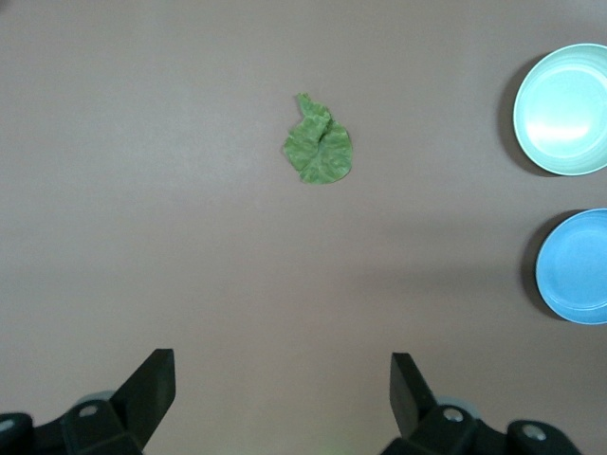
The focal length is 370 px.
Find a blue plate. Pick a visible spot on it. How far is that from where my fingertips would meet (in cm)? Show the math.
Where the fingertips would meet: at (283, 370), depth ~ 16.4 cm
Blue plate: at (572, 258), depth ~ 62.1 cm
Forward = object depth - fingertip depth = 62.1 - 16.4 = 45.7 cm
Right of the fingertips ~ 46.4 cm
Down from the fingertips ~ -1.7 cm
Distance = sqrt(forward**2 + right**2 + down**2) = sqrt(45.7**2 + 46.4**2 + (-1.7)**2) = 65.1 cm
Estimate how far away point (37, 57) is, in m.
0.601
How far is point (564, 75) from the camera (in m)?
0.580
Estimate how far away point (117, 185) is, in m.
0.628
